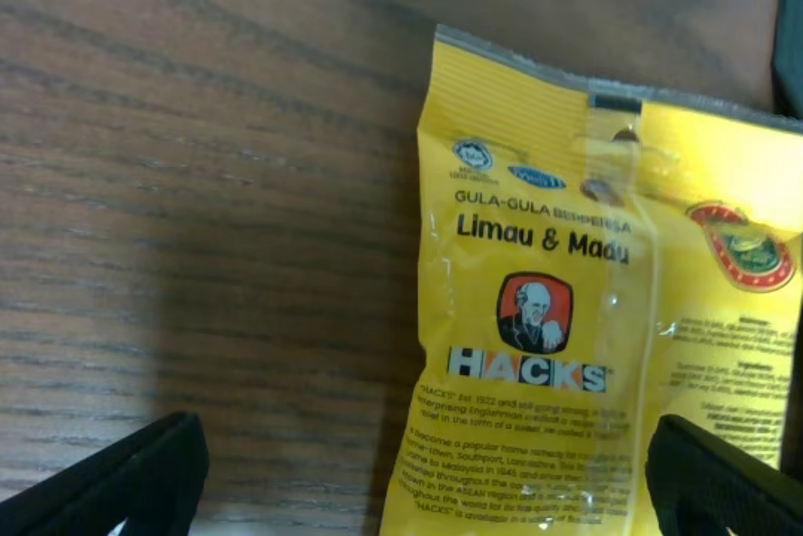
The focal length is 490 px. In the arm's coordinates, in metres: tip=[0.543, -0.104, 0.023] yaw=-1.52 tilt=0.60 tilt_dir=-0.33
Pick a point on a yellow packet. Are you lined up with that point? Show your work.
Yellow packet: pixel (622, 198)
Going straight down, the gripper lands at: (415, 436)
Offset right in the image ≈ 0.051 m
Offset up in the image ≈ 0.052 m
Image right, in the arm's axes = (cos(yaw), sin(yaw)) = (cos(-1.52), sin(-1.52)) = (0.051, -0.999)
Image up, in the arm's axes = (-sin(yaw), cos(yaw)) = (0.999, 0.051)
Move = offset right × image right + offset up × image up = 0.051 × (0.051, -0.999) + 0.052 × (0.999, 0.051) = (0.055, -0.048) m
Goal = tip + move = (0.543, -0.104) + (0.055, -0.048) = (0.598, -0.152) m
Length of the move = √(0.055² + (-0.048)²) = 0.073 m
Lined up (within 0.02 m)? 0.073 ≥ 0.02, so no
